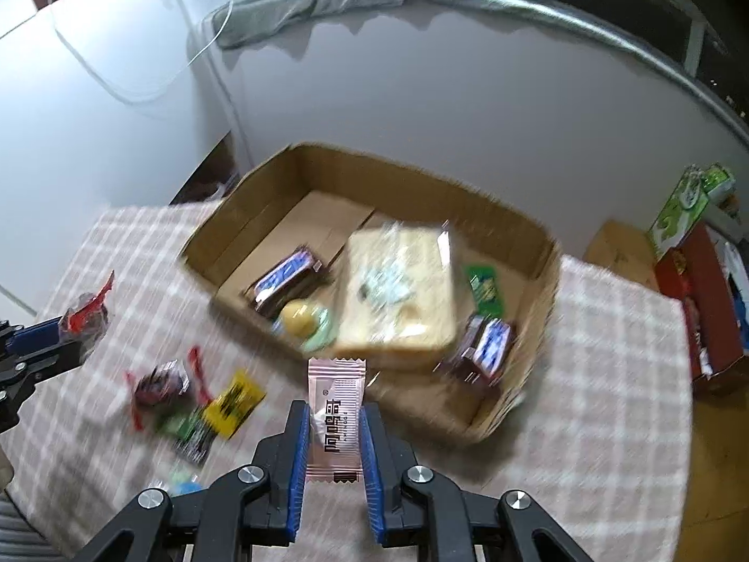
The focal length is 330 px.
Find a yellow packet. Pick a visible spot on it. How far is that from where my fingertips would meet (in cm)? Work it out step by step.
Where the fingertips would meet: pixel (332, 419), depth ≈ 12.9 cm
Yellow packet: pixel (232, 406), depth ≈ 23.0 cm
Forward = object depth - fingertip depth = 23.0 - 12.9 = 10.1 cm
Right of the fingertips ≈ -7.3 cm
Down from the fingertips ≈ 2.1 cm
Total distance = √(forward² + right² + down²) = √(10.1² + (-7.3)² + 2.1²) = 12.6 cm
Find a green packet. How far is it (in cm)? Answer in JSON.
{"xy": [482, 277], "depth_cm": 23.5}
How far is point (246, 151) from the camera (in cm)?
74.8
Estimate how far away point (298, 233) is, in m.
0.30
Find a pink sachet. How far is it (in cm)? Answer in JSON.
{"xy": [335, 382], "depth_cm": 12.4}
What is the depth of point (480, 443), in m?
0.20
